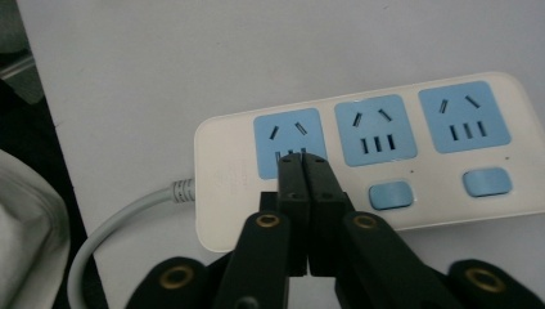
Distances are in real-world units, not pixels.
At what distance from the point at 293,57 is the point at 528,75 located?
0.141 meters

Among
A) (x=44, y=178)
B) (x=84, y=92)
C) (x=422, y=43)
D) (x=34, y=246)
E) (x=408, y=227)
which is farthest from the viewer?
(x=44, y=178)

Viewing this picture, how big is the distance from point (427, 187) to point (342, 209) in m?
0.073

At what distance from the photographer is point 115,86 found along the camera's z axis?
0.205 metres

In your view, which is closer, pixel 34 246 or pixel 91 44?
pixel 91 44

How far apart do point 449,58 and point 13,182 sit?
39.8 centimetres

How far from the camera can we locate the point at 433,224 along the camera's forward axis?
12.1 cm

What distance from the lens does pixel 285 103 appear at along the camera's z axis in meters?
0.181

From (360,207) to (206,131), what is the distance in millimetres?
87

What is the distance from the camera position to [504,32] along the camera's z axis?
17.5 centimetres

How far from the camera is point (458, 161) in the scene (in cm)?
12.7

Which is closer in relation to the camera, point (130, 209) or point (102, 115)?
point (130, 209)

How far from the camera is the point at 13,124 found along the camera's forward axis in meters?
0.337

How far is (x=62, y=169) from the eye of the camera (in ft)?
1.034

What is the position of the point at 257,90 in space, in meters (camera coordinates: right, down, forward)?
(-0.010, -0.042, 0.187)

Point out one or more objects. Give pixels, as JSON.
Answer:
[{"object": "white cable", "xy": [117, 218]}]

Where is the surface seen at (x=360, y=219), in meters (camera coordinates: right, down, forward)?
(0.022, 0.016, 0.070)

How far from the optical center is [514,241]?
140 millimetres
